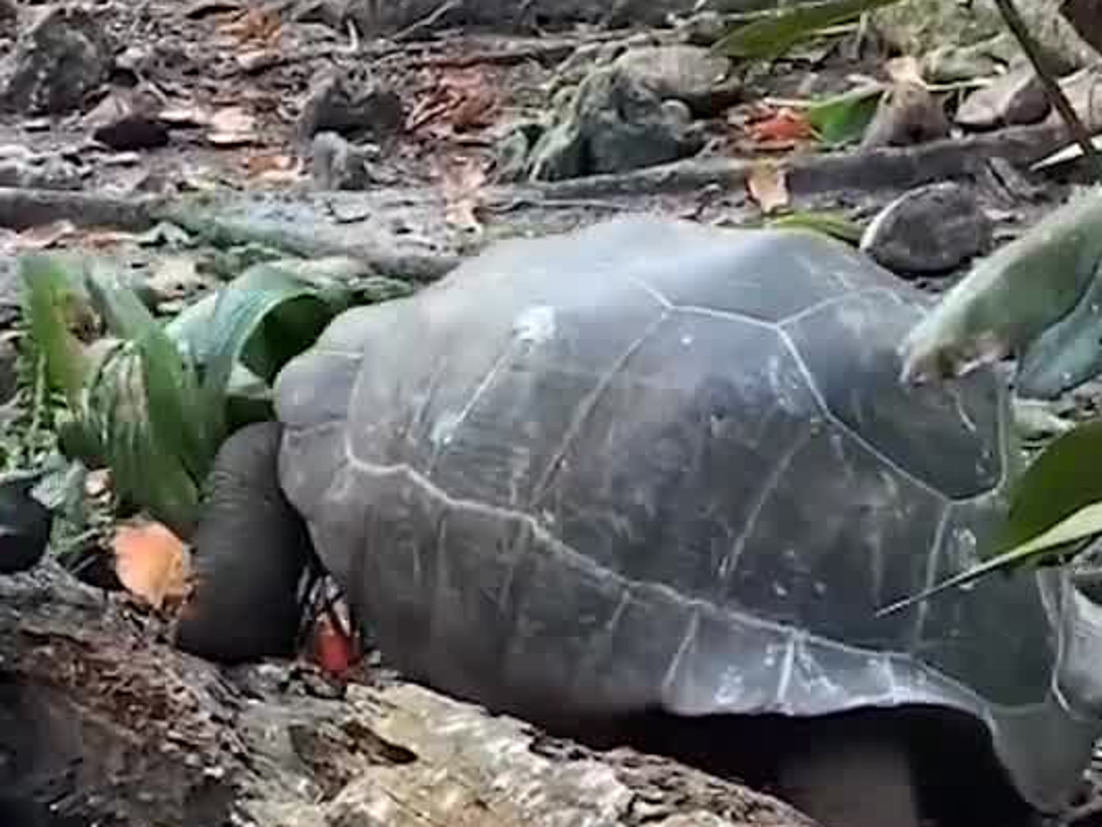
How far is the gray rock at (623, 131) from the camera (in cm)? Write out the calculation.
Opposite edges: (523, 160), (702, 135)
True size ≈ 28.5 cm
Apparent size = sqrt((702 - 523)^2 + (160 - 135)^2) = 181 px
Focal length ≈ 2760 px
Distance = focal length * true size / apparent size = 2760 * 28.5 / 181 = 434.6 cm
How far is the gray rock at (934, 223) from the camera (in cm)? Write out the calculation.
Opposite edges: (859, 239), (994, 239)
True size ≈ 17.9 cm
Apparent size = 994 - 859 = 135 px
Distance = focal length * true size / apparent size = 2760 * 17.9 / 135 = 366.0 cm
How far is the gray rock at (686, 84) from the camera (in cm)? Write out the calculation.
Opposite edges: (626, 49), (738, 98)
True size ≈ 20.4 cm
Apparent size = sqrt((738 - 626)^2 + (98 - 49)^2) = 122 px
Distance = focal length * true size / apparent size = 2760 * 20.4 / 122 = 461.5 cm
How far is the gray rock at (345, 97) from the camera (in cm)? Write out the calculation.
Opposite edges: (299, 112), (406, 112)
True size ≈ 18.2 cm
Apparent size = 406 - 299 = 107 px
Distance = focal length * true size / apparent size = 2760 * 18.2 / 107 = 469.5 cm
